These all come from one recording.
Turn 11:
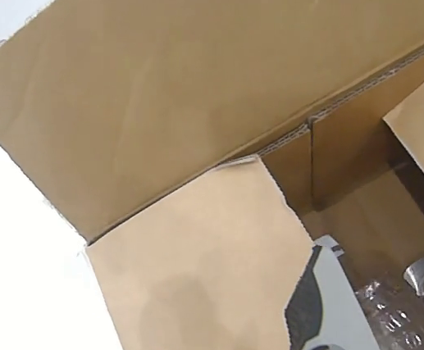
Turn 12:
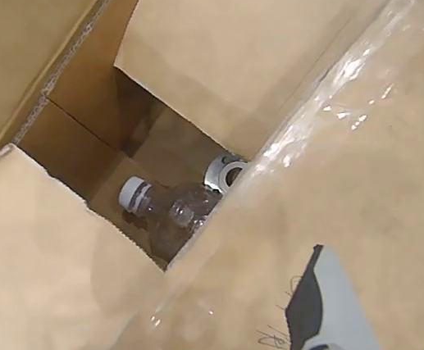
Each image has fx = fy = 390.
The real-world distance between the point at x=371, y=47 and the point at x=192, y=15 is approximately 99 mm.
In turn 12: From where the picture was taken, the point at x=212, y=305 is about 184 mm away.
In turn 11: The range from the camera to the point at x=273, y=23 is 210 mm.
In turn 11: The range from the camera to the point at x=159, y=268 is 220 mm.
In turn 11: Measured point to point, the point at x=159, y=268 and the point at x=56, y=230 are 250 mm apart.
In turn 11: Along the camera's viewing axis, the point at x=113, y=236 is 232 mm out.
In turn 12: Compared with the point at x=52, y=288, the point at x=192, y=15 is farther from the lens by 44 mm.
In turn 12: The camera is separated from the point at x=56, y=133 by 263 mm.
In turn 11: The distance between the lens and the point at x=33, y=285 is 404 mm.
